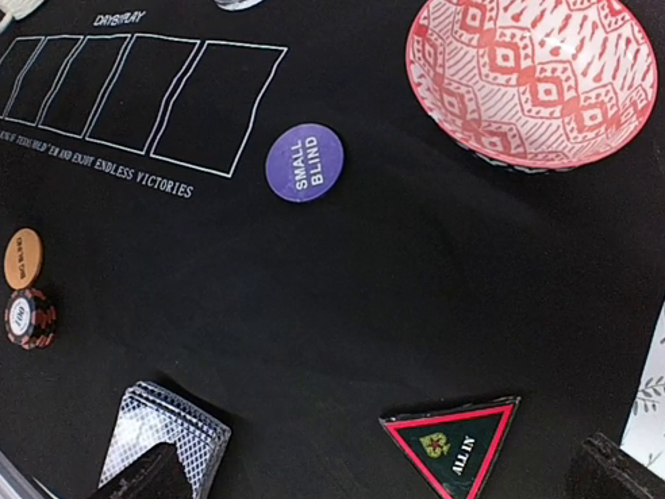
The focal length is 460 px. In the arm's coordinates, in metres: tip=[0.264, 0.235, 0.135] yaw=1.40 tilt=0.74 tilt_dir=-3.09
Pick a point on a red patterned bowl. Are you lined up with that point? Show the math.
Red patterned bowl: pixel (530, 62)
Spot straight below the gripper: (427, 413)
Gap right in the image ~ 0.068 m
Gap up in the image ~ 0.179 m
Image right, in the arm's axes = (cos(yaw), sin(yaw)) = (cos(1.40), sin(1.40)) = (0.170, 0.985)
Image up, in the arm's axes = (-sin(yaw), cos(yaw)) = (-0.985, 0.170)
Move = gap right * image right + gap up * image up = 0.068 * (0.170, 0.985) + 0.179 * (-0.985, 0.170) = (-0.165, 0.097) m
Goal = tip + move = (0.264, 0.235) + (-0.165, 0.097) = (0.099, 0.332) m
Length of the move = sqrt((-0.165)**2 + 0.097**2) = 0.191 m
Lined up (within 0.02 m)? 0.191 >= 0.02, so no
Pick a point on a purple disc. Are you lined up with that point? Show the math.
Purple disc: pixel (306, 160)
Spot straight below the gripper: (427, 413)
Gap right in the image ~ -0.063 m
Gap up in the image ~ 0.135 m
Image right, in the arm's axes = (cos(yaw), sin(yaw)) = (cos(1.40), sin(1.40)) = (0.170, 0.985)
Image up, in the arm's axes = (-sin(yaw), cos(yaw)) = (-0.985, 0.170)
Move = gap right * image right + gap up * image up = -0.063 * (0.170, 0.985) + 0.135 * (-0.985, 0.170) = (-0.144, -0.039) m
Goal = tip + move = (0.264, 0.235) + (-0.144, -0.039) = (0.120, 0.196) m
Length of the move = sqrt((-0.144)**2 + (-0.039)**2) = 0.149 m
Lined up (within 0.02 m)? 0.149 >= 0.02, so no
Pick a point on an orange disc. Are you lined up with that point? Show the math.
Orange disc: pixel (23, 257)
Spot straight below the gripper: (427, 413)
Gap right in the image ~ -0.302 m
Gap up in the image ~ 0.091 m
Image right, in the arm's axes = (cos(yaw), sin(yaw)) = (cos(1.40), sin(1.40)) = (0.170, 0.985)
Image up, in the arm's axes = (-sin(yaw), cos(yaw)) = (-0.985, 0.170)
Move = gap right * image right + gap up * image up = -0.302 * (0.170, 0.985) + 0.091 * (-0.985, 0.170) = (-0.141, -0.282) m
Goal = tip + move = (0.264, 0.235) + (-0.141, -0.282) = (0.123, -0.047) m
Length of the move = sqrt((-0.141)**2 + (-0.282)**2) = 0.315 m
Lined up (within 0.02 m)? 0.315 >= 0.02, so no
